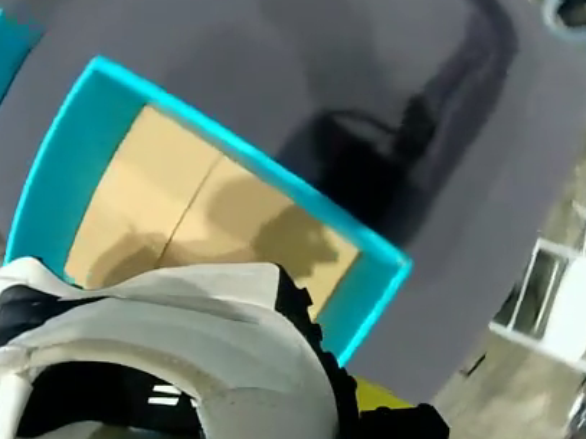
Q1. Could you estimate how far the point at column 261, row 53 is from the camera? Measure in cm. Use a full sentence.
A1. In this image, the depth of the point at column 261, row 53 is roughly 37.2 cm.

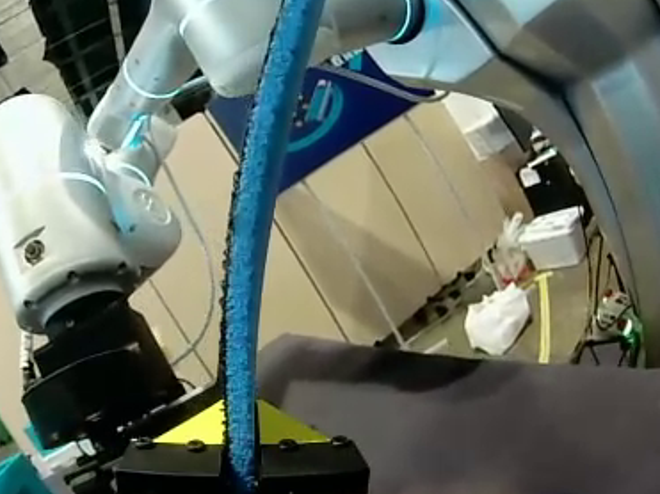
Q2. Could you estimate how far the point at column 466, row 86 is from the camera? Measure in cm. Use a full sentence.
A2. In this image, the depth of the point at column 466, row 86 is roughly 47.9 cm.

